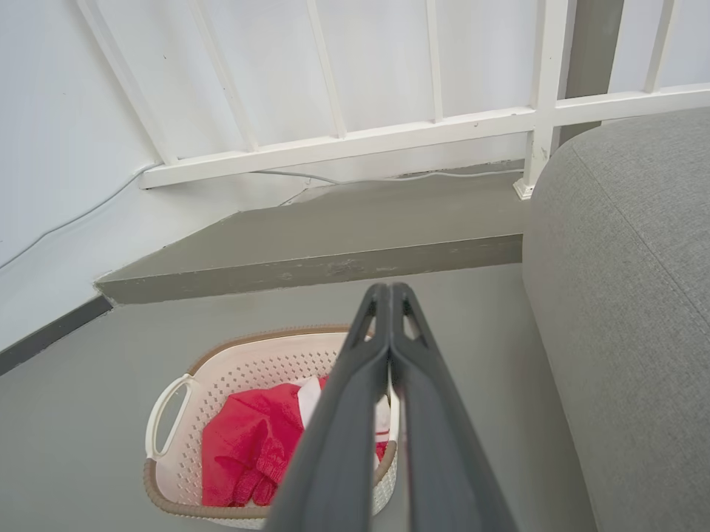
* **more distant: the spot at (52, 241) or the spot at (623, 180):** The spot at (52, 241).
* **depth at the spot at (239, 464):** 45.6 centimeters.
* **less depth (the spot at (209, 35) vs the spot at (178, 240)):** The spot at (209, 35).
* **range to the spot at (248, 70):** 88.5 centimeters.
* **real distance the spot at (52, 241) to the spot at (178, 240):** 25.2 centimeters.
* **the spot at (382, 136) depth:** 72.2 centimeters.
